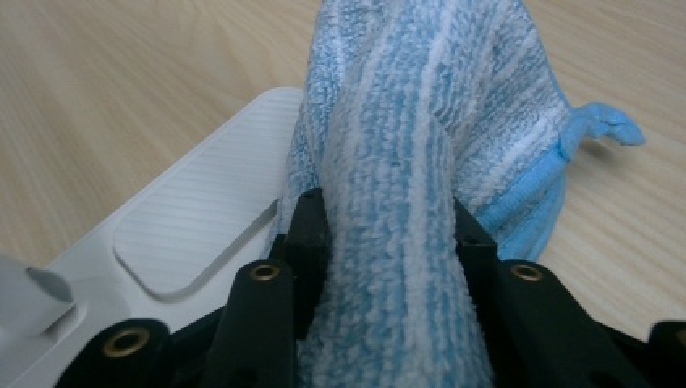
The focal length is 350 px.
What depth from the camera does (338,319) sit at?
2.34 inches

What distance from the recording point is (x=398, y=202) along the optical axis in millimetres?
66

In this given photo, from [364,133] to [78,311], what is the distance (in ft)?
0.34

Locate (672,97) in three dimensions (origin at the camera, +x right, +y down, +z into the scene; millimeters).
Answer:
(159, -46, 169)

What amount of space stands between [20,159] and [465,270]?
0.644ft

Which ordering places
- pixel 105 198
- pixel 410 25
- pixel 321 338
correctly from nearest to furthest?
pixel 321 338 < pixel 410 25 < pixel 105 198

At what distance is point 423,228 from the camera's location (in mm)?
64

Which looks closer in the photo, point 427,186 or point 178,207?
point 427,186

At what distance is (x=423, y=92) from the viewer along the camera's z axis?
0.253 ft

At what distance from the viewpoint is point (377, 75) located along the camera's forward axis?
0.08m

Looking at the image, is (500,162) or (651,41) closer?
(500,162)

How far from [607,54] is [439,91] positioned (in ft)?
0.55

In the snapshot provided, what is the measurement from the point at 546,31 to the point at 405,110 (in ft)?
0.57

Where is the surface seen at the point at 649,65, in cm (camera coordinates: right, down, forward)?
(15.9, -6.6, 18.1)

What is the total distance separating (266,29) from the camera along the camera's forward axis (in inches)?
8.00

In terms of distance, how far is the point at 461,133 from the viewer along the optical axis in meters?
0.09

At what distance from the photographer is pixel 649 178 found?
0.480 feet
